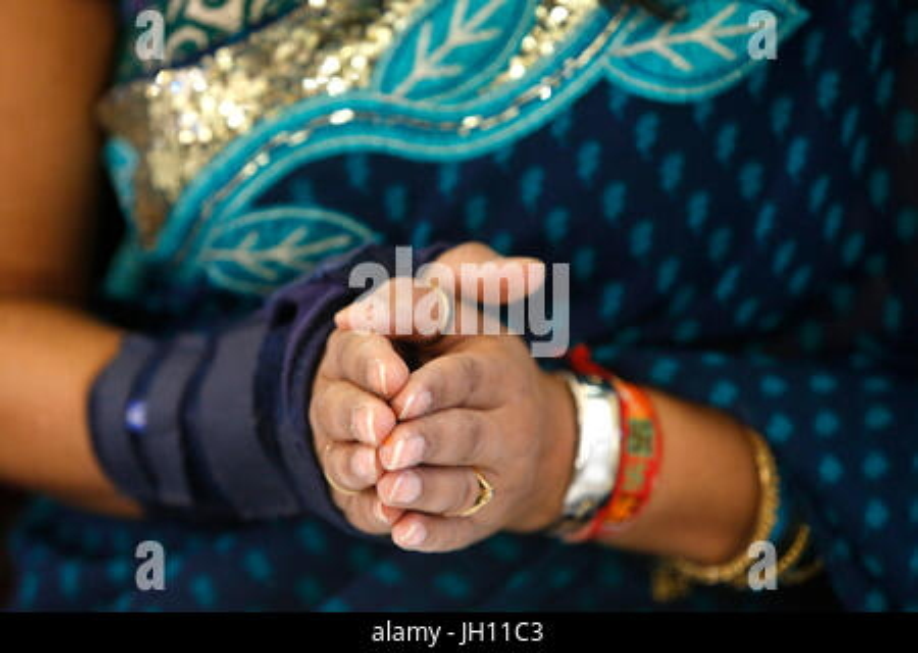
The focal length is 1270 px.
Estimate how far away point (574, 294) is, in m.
0.468
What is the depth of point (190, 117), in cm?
45.6
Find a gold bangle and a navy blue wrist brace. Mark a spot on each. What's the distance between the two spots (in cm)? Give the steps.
Gold bangle: at (759, 523), depth ≈ 47.1 cm
Navy blue wrist brace: at (229, 409), depth ≈ 44.9 cm
Difference in the image plane ≈ 19.8 cm
Depth difference = 47.1 - 44.9 = 2.2 cm
Distance = √(difference in the image plane² + depth difference²) = √(19.8² + 2.2²) = 19.9 cm
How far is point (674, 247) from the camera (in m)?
0.462
